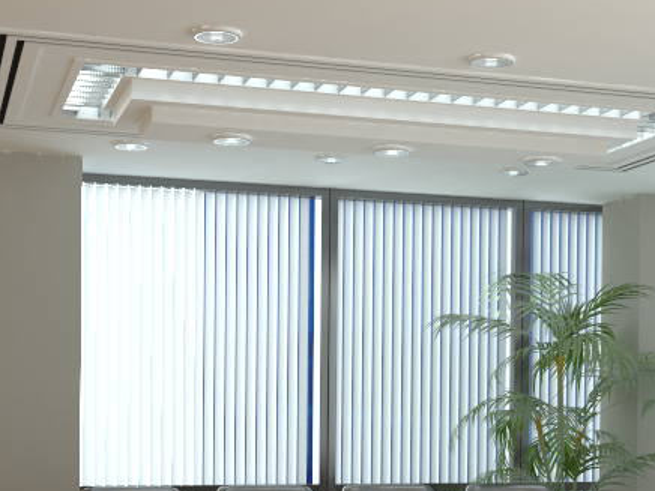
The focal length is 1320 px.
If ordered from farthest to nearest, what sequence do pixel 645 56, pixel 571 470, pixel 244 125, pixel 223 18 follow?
pixel 571 470 > pixel 244 125 > pixel 645 56 > pixel 223 18

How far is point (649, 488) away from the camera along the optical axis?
10037 millimetres

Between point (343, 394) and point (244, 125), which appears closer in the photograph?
point (244, 125)

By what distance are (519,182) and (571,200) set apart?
38.0 inches

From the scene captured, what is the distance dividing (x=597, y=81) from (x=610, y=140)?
1010 mm

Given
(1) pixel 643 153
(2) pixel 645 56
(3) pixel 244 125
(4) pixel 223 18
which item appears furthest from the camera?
(1) pixel 643 153

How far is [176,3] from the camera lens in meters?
5.72

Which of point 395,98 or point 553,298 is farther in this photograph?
point 553,298

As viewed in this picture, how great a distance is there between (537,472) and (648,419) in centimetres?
105

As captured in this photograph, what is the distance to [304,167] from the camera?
30.8ft

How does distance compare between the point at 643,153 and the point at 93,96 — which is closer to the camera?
the point at 93,96

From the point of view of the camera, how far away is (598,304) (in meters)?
9.69

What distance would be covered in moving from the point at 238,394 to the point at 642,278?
10.6 feet

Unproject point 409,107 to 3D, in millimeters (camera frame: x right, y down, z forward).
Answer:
(450, -746, 7418)

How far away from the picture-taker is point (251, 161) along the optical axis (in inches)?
362

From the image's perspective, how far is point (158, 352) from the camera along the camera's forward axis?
9850 mm

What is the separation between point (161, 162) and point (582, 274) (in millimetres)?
3702

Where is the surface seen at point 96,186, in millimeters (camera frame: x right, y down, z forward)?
(-1683, -415, 9849)

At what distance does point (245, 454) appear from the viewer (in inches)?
393

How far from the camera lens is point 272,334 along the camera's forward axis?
1011 centimetres

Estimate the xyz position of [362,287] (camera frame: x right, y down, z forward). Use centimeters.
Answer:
(28, 33, 1041)

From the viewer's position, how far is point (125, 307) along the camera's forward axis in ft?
32.2

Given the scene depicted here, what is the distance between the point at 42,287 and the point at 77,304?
25 cm
